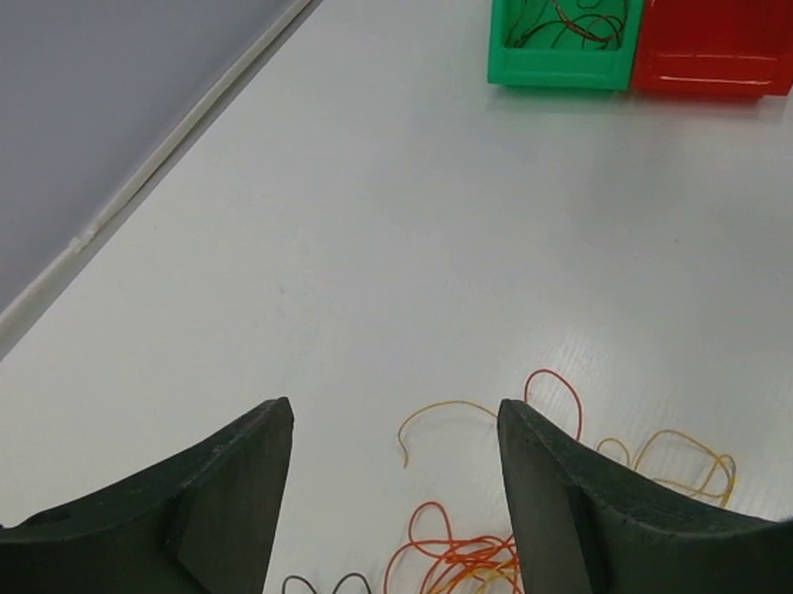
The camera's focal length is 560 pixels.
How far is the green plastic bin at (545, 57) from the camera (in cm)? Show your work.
Actual span ≈ 11.9 cm
Opposite edges: (490, 45), (636, 45)
Span in the image = 636 - 490 = 146 px
Depth = focal length × actual span / span in the image = 560 × 11.9 / 146 = 45.6 cm
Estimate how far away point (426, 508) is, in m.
0.360
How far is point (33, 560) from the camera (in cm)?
4.9
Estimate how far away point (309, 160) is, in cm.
51.9
